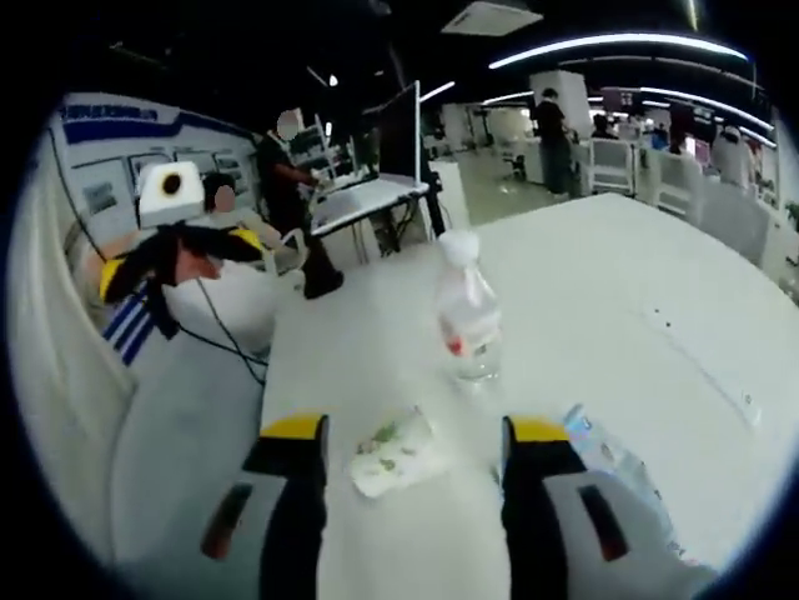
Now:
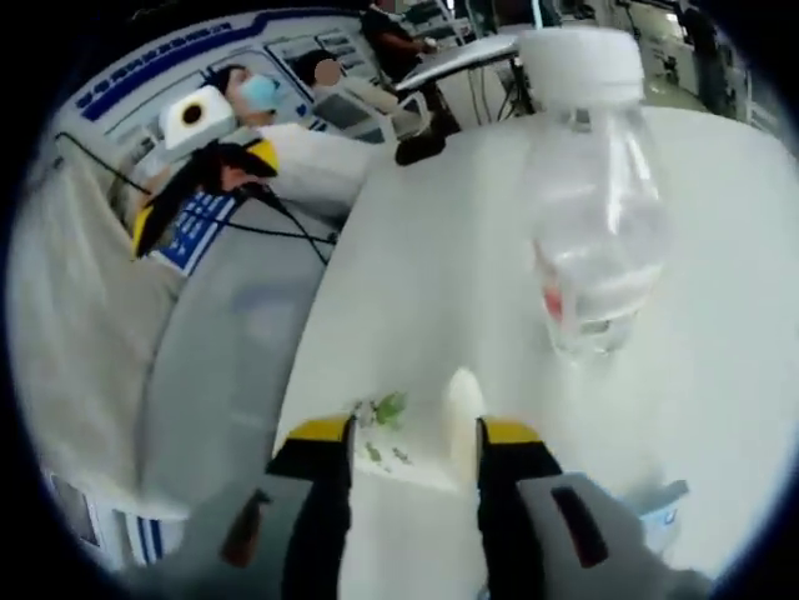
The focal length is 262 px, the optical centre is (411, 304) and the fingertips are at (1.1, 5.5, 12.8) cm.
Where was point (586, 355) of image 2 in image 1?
[481, 378]
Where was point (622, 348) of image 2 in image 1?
[500, 370]
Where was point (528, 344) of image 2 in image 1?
[438, 382]
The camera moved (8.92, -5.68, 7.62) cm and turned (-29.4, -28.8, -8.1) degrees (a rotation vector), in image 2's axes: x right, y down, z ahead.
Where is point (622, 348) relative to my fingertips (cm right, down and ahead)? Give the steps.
Match in image 1: (500, 370)
Lens distortion: large, but it has little effect on this depth
With the camera's turn undone = (500, 370) rotated by (29.4, 28.8, 8.1) degrees = (691, 257)
Disparity in y = 257 - 348 = -91 px
Pixels from centre = 257 - 304 = -47 px
Depth = (focal length · move down - pixels from centre · move ahead) / disparity = (262 · (-5.68) - (-47) · 7.62) / (-91) = (-1488.16 - (-358.14)) / (-91) = -1130.02 / (-91) = 12.4 cm
Right of the camera ≈ 13.3 cm
Down from the camera ≈ 2.8 cm
From the fingertips = (right, down, depth) - fingertips = (13.3, 2.8, 12.4) - (1.1, 5.5, 12.8) = (12.2, -2.7, -0.4) cm
If I closed now, would that point be between the fingertips? no
